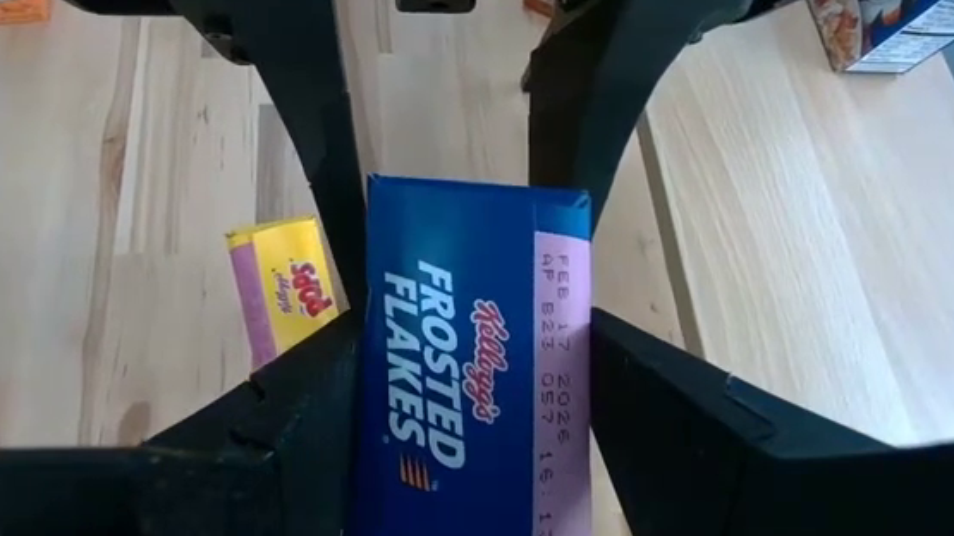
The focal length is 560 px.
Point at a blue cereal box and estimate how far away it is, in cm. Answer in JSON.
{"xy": [471, 464], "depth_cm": 9.0}
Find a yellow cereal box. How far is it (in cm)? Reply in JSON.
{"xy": [275, 251], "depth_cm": 24.2}
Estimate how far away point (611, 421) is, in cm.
8.8
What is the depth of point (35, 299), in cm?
33.9
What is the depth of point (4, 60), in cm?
39.0
